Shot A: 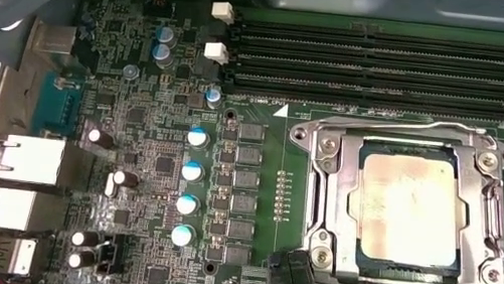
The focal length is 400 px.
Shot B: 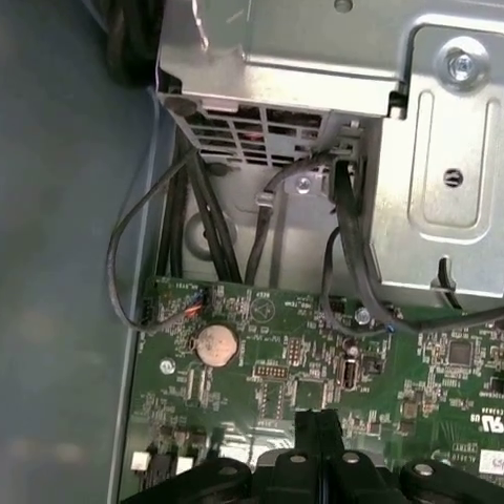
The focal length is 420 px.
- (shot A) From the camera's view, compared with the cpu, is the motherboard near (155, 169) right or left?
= left
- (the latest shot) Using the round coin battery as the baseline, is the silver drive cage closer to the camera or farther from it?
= closer
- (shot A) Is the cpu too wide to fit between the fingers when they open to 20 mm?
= Yes.
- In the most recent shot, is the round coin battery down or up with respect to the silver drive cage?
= down
